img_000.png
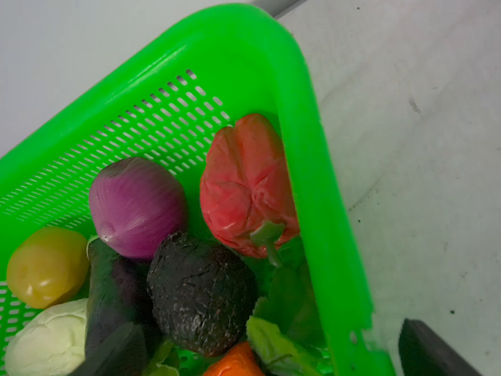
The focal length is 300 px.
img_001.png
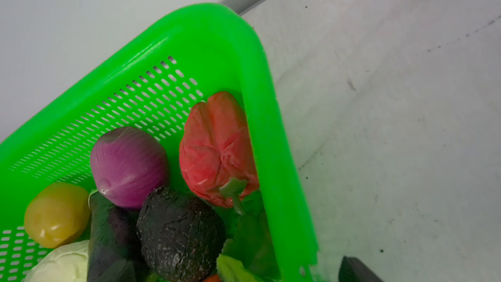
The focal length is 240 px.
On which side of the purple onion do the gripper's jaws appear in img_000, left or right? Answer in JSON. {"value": "right"}
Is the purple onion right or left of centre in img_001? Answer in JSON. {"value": "left"}
